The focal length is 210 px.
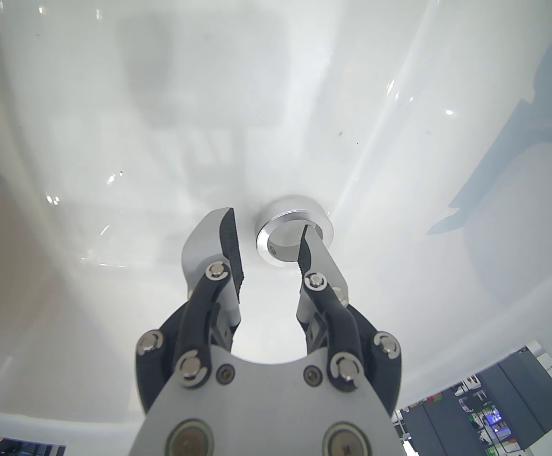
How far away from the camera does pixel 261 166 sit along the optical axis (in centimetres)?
11.5

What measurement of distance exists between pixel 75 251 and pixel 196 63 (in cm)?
14.1

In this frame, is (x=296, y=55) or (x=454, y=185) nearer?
(x=296, y=55)

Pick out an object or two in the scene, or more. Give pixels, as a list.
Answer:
- collar ring (294, 234)
- clear tray (129, 108)

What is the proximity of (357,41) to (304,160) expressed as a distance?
2.22 inches

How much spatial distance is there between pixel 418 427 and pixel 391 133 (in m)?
6.27

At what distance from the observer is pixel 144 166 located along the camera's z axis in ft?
0.35

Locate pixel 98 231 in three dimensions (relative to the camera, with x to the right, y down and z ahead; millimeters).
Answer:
(-109, 0, 127)

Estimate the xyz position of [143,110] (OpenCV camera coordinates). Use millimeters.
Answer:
(-58, -55, 91)

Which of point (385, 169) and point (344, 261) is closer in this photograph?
point (385, 169)

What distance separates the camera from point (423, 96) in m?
0.10

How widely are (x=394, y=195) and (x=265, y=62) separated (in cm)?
11.2

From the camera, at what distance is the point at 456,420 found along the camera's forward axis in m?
3.62

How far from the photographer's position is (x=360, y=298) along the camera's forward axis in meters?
0.22

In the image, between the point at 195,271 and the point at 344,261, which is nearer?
the point at 195,271

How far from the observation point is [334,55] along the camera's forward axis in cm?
8.7

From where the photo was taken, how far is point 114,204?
0.12 meters

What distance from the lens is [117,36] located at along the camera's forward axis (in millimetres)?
74
